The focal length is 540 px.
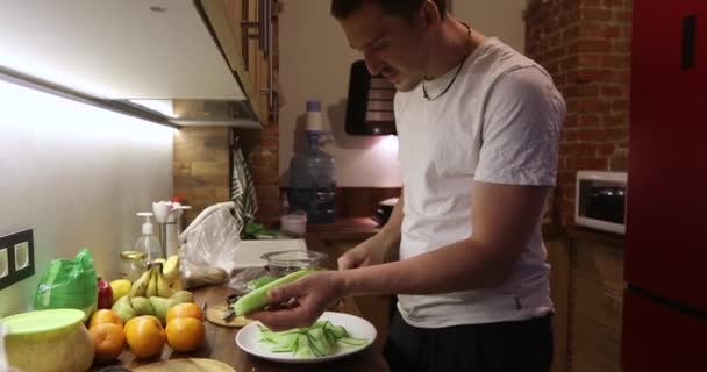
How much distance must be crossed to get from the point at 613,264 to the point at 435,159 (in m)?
1.78

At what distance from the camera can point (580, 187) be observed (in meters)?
2.54

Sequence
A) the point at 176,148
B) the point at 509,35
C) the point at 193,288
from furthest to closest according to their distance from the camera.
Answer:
1. the point at 509,35
2. the point at 176,148
3. the point at 193,288

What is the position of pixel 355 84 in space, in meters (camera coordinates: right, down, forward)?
(0.01, -0.54, 2.89)

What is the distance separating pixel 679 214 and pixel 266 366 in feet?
4.54

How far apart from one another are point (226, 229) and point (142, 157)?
0.39 meters

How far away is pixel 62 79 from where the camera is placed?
103 centimetres

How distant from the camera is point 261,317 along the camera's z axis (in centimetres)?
81

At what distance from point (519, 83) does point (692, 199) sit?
105 centimetres

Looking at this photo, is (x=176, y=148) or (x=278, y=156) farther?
(x=278, y=156)

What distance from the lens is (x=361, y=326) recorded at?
3.31ft

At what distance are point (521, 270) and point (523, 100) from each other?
1.02 ft

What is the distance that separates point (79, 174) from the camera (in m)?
1.17

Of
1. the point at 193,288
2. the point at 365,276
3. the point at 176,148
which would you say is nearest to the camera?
the point at 365,276

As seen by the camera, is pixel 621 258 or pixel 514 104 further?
pixel 621 258

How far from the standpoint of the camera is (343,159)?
10.1ft

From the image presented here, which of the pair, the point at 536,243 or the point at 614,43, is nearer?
the point at 536,243

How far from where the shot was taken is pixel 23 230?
2.96ft

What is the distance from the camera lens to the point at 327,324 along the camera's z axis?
95cm

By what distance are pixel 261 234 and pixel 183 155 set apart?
1.52ft

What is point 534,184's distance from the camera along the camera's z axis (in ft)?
2.75

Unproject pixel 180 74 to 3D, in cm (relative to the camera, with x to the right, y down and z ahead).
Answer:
(-33, -21, 102)

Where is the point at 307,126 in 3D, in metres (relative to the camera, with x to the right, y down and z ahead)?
(-0.24, -0.32, 2.87)
